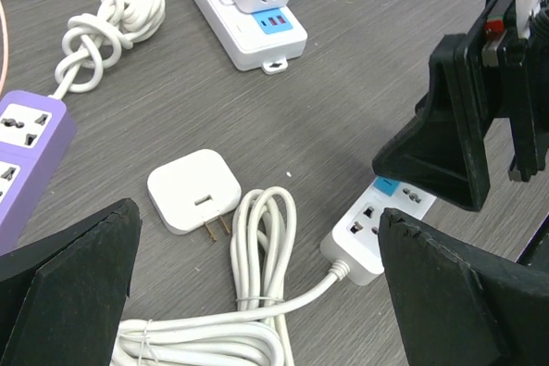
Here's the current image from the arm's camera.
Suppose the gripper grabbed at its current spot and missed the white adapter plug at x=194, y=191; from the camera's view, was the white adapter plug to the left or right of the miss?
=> Left.
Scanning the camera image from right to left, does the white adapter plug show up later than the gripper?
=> Yes.
